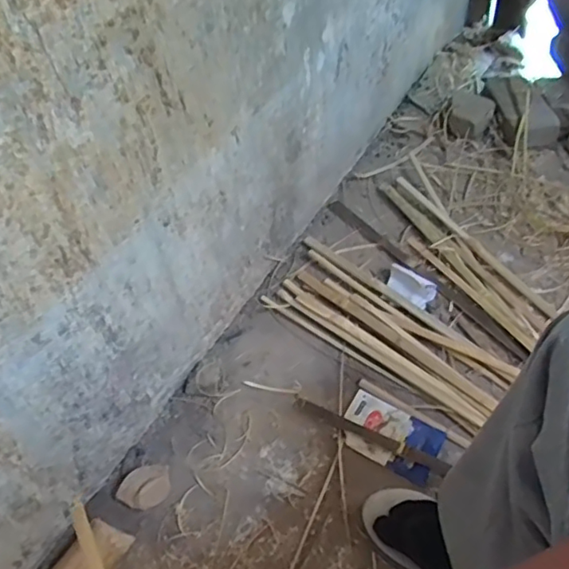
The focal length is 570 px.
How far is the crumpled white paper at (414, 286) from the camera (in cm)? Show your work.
Opposite edges: (389, 274), (434, 298)
Real span ≈ 8.9 cm
Span in the image = √((434 - 389)² + (298 - 274)²) = 51 px
Distance = focal length · real span / span in the image = 570 · 8.9 / 51 = 99.5 cm
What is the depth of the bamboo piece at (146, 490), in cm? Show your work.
Opposite edges: (117, 488), (170, 487)
Real span ≈ 7.4 cm
Span in the image = √((170 - 117)² + (488 - 487)²) = 53 px
Distance = focal length · real span / span in the image = 570 · 7.4 / 53 = 79.6 cm
